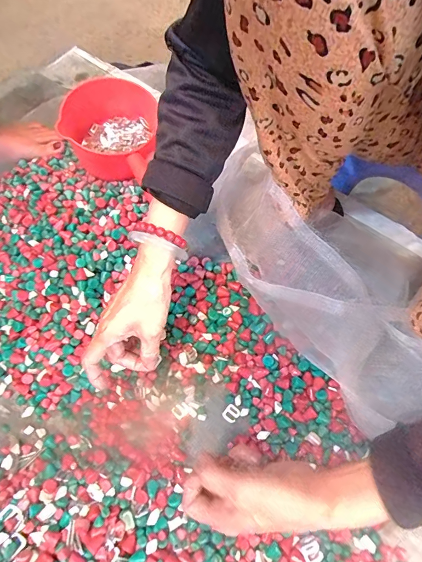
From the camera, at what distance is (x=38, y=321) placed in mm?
483

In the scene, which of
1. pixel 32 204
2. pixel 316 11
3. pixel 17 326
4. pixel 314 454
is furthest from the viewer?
pixel 32 204

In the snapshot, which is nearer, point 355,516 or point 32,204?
point 355,516

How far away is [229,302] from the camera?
48.2 cm

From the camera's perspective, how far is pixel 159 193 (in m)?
0.352

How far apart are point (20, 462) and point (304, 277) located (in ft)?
1.359

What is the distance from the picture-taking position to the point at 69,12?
3.380 ft

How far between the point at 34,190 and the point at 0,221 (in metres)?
0.067

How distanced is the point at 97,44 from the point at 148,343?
0.976 metres

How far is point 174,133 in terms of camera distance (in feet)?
1.123

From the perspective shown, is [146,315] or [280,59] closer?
[280,59]

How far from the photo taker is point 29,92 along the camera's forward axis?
0.701 metres

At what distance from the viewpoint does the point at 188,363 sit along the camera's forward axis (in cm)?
46.4

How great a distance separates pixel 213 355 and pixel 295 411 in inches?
4.72

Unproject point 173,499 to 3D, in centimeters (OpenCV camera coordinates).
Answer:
(-4.1, 23.8, 39.7)

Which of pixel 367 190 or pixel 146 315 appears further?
pixel 367 190

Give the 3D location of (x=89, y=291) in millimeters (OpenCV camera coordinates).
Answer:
(-157, 14, 471)

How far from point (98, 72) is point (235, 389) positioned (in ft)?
2.180

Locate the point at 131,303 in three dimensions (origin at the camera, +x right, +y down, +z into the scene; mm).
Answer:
(-76, 21, 351)

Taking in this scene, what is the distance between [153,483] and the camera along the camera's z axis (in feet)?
1.334

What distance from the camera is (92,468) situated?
41.3 cm

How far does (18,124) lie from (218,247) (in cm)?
43.0

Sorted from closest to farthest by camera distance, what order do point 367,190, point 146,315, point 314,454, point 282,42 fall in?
1. point 282,42
2. point 146,315
3. point 314,454
4. point 367,190
